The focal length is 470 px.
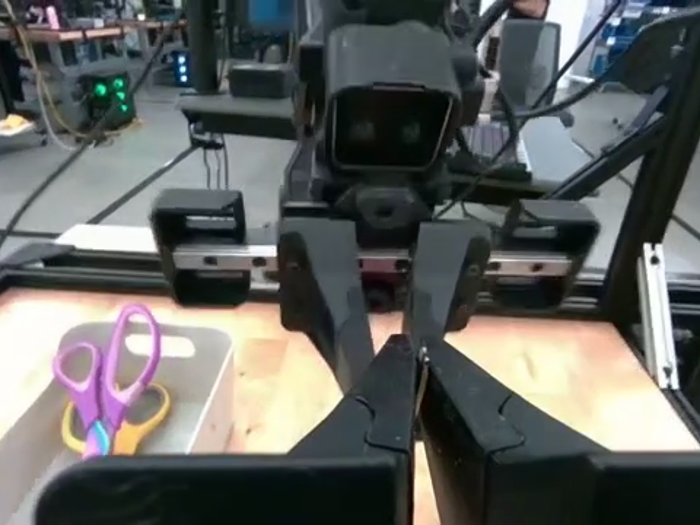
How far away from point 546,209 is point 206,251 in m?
0.140

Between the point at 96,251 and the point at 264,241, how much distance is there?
19.86 inches

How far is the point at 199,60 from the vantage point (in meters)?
0.917

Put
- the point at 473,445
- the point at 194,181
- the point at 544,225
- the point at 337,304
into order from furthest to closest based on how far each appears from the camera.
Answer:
the point at 194,181, the point at 544,225, the point at 337,304, the point at 473,445

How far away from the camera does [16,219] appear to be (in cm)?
258.1

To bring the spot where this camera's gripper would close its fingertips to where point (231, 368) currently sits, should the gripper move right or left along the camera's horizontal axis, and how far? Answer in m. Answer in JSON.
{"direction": "left", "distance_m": 0.104}

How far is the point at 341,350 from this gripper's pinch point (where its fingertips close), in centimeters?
4.7

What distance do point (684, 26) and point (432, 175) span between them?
1.284ft

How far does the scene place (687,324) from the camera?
535 millimetres

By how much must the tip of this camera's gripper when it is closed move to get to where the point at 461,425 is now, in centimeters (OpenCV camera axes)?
(0.3, 0.4, -4.1)

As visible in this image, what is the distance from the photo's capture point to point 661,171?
457 mm

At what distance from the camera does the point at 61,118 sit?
408.9cm

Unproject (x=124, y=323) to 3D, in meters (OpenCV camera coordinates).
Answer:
(-0.177, 0.048, 0.376)

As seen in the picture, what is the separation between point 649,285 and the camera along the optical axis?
48.4 cm

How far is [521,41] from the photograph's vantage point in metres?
3.023

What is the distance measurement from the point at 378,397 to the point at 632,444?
41.3 cm

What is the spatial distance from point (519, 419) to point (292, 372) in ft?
1.334

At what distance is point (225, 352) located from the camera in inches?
15.00

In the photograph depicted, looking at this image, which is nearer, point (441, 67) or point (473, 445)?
point (473, 445)

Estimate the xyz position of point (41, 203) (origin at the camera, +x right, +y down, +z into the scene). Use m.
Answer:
(-1.889, -0.362, 2.939)

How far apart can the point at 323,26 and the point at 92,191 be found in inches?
133.01

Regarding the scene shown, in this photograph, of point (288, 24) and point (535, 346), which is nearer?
point (535, 346)

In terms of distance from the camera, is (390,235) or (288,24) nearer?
(390,235)

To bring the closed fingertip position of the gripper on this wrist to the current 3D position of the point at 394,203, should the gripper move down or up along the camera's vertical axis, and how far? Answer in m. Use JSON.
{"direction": "up", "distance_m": 0.045}

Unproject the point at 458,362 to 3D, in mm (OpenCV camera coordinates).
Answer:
(20, 19, 87)

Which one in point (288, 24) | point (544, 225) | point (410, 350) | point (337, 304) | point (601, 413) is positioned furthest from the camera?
point (288, 24)

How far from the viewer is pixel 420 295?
17.0 centimetres
